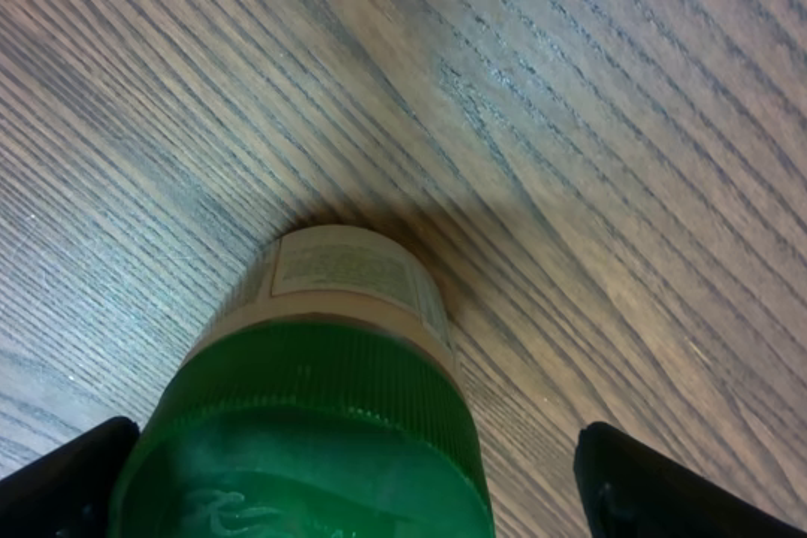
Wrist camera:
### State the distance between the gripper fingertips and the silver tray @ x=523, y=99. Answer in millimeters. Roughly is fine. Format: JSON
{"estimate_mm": null}

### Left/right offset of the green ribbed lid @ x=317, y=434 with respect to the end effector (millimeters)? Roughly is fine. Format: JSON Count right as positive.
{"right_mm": -7}

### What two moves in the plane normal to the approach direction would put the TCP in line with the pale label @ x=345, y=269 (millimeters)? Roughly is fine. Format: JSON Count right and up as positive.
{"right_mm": -4, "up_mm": 23}

